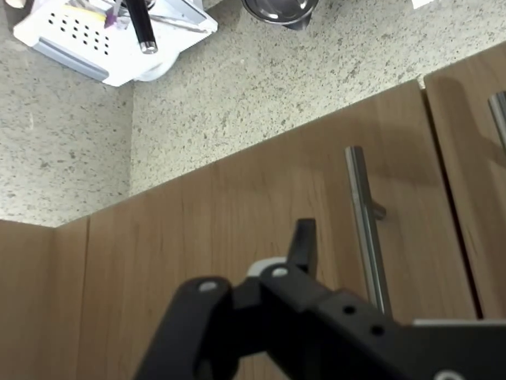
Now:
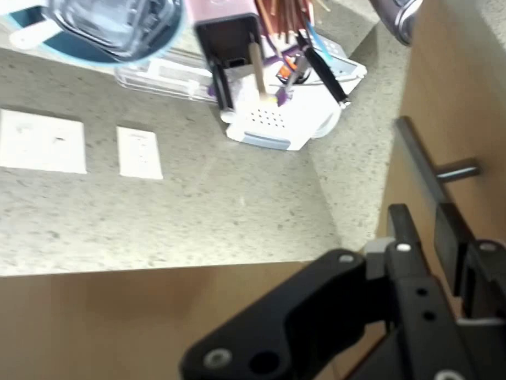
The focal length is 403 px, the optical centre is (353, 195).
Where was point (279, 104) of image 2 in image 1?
[106, 25]
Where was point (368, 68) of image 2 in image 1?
[222, 26]
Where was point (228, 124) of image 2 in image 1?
[20, 20]
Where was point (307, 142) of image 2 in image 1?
[131, 82]
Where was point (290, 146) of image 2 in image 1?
[106, 79]
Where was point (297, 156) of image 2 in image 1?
[114, 93]
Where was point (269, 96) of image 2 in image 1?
[96, 10]
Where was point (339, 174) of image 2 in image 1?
[154, 130]
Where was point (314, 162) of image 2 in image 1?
[134, 107]
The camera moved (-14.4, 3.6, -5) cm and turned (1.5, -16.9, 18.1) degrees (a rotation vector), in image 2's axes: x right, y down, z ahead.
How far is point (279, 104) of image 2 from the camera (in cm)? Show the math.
Match in image 1: (106, 25)
Lens distortion: small
With the camera's turn undone = (106, 25) rotated by (-1.5, 16.9, -18.1) degrees = (216, 115)
Disparity in x = 216 - 279 = -63 px
Pixels from centre = 216 - 353 = -137 px
Depth = (focal length × move right - pixels from centre × move ahead) / disparity = (403 × (-14.4) - (-137) × (-5)) / (-63) = (-5803.2 - 685) / (-63) = -6488.2 / (-63) = 103.0 cm
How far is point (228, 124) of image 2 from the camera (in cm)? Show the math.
Match in image 1: (20, 20)
Lens distortion: small
With the camera's turn undone = (20, 20) rotated by (-1.5, 16.9, -18.1) degrees = (158, 137)
Disparity in x = 158 - 228 = -70 px
Pixels from centre = 158 - 353 = -195 px
Depth = (focal length × move right - pixels from centre × move ahead) / disparity = (403 × (-14.4) - (-195) × (-5)) / (-70) = (-5803.2 - 975) / (-70) = -6778.2 / (-70) = 96.8 cm
